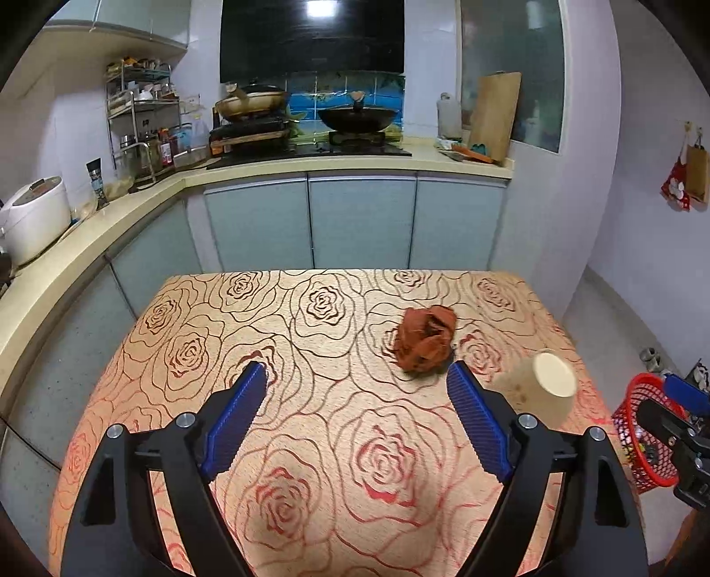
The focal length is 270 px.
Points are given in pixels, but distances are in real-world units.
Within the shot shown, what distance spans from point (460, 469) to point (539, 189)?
895mm

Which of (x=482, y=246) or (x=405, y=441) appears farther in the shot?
(x=482, y=246)

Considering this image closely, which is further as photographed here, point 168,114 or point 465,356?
point 168,114

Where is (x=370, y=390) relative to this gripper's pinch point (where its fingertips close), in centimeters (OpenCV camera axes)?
(1.7, 6.0, 13.2)

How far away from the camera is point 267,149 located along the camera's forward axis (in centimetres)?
87.2

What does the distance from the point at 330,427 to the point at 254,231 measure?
813 mm

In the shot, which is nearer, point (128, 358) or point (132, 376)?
point (132, 376)

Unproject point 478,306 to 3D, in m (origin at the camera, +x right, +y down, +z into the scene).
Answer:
(0.179, 0.017, 0.368)

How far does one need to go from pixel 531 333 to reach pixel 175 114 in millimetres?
1613

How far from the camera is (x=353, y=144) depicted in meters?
1.001

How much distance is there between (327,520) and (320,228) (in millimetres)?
865

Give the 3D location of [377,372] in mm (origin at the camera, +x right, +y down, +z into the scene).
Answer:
(25, 82, 280)

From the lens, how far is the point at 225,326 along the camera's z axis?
332mm

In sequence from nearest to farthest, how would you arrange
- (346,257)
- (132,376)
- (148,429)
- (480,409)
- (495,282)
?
(480,409) → (148,429) → (132,376) → (495,282) → (346,257)

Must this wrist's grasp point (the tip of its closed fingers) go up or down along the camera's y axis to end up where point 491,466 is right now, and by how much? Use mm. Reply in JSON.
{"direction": "down", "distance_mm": 18}

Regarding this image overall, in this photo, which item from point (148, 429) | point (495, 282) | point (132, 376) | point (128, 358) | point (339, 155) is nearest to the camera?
point (148, 429)

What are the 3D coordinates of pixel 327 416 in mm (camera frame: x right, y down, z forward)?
(-25, 114, 238)

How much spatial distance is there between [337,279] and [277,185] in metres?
0.558

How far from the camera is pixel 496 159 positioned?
0.853 m

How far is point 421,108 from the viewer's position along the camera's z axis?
1.134 meters

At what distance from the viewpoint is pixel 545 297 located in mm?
884

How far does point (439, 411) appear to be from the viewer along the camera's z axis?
24.0 centimetres

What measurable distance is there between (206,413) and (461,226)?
104.7 centimetres

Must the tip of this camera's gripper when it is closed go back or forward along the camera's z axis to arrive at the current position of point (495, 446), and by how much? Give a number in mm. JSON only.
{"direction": "back", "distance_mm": 65}

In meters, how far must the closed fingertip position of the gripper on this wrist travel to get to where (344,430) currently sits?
0.130

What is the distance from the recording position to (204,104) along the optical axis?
965 mm

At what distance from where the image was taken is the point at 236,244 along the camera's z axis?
0.910m
